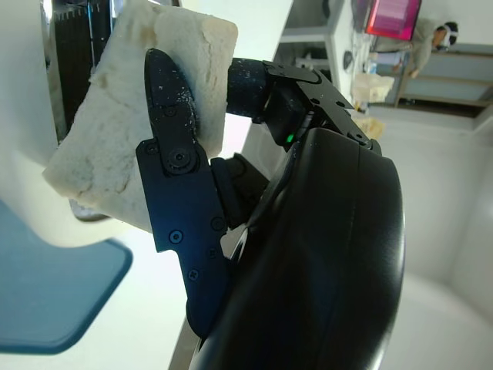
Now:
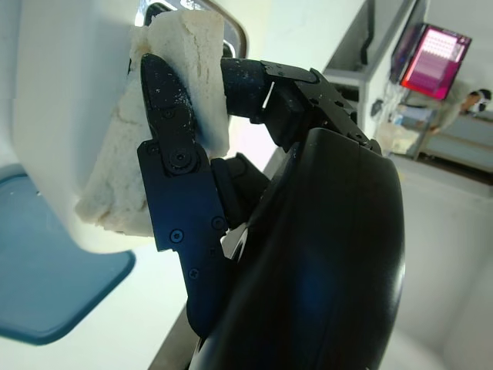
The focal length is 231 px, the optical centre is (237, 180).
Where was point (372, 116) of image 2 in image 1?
[345, 69]
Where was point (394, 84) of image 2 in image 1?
[359, 33]
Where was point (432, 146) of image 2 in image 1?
[411, 90]
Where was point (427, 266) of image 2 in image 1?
[424, 207]
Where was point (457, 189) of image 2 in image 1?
[441, 127]
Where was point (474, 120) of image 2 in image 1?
[447, 55]
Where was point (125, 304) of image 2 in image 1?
[132, 299]
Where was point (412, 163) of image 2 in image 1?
[393, 110]
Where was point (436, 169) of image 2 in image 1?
[418, 112]
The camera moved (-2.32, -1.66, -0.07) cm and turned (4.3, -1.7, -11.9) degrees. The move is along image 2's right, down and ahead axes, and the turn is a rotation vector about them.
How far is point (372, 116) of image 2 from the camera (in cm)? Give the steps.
Same point in image 1: (345, 69)
Lens distortion: small
Without the rotation = (345, 69) rotated by (-4.3, 1.7, 11.9) degrees = (369, 113)
Shift in x = 369 − 372 = -3 px, too small to triangulate
Estimated depth ≈ 118.9 cm
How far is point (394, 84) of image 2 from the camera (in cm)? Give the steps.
Same point in image 1: (359, 33)
Lens distortion: small
Without the rotation = (359, 33) rotated by (-4.3, 1.7, 11.9) degrees = (388, 82)
Shift in x = 388 − 394 = -6 px, too small to triangulate
Estimated depth ≈ 122.1 cm
